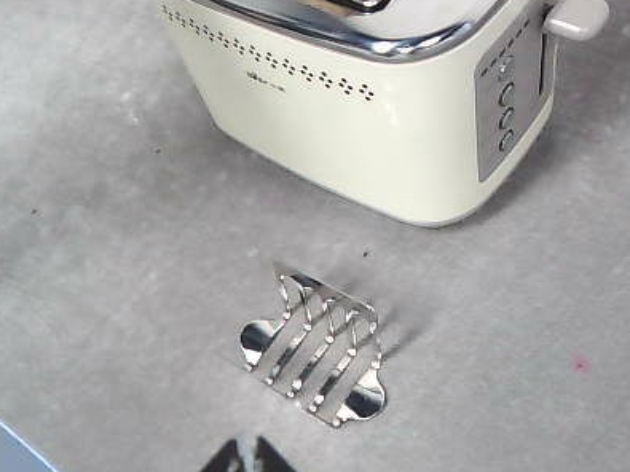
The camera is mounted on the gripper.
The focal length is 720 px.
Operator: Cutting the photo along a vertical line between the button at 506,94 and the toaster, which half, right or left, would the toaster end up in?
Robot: Left.
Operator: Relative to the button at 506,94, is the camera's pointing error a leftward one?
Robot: Yes.
